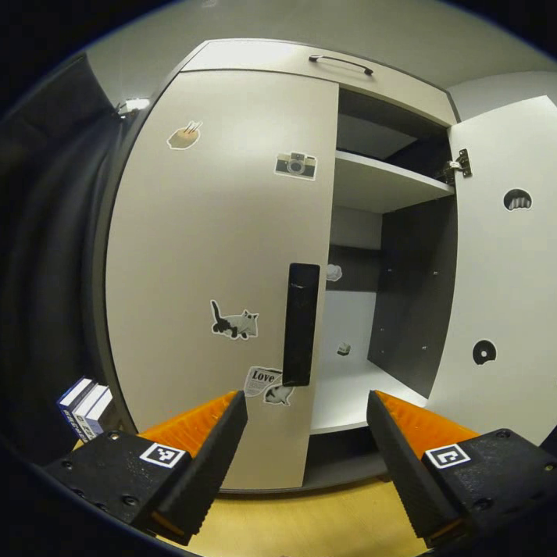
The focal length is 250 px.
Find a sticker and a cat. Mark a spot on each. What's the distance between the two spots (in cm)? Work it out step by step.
Sticker: at (237, 325), depth ≈ 25.7 cm
Cat: at (276, 397), depth ≈ 28.0 cm
Difference across the image ≈ 11.5 cm
Depth difference = 28.0 − 25.7 = 2.3 cm
Distance = √(difference across the image² + depth difference²) = √(11.5² + 2.3²) = 11.7 cm
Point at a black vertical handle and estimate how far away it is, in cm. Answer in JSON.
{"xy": [304, 272], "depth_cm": 23.1}
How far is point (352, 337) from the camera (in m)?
0.634
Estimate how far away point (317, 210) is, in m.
0.268
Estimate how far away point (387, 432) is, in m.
0.099
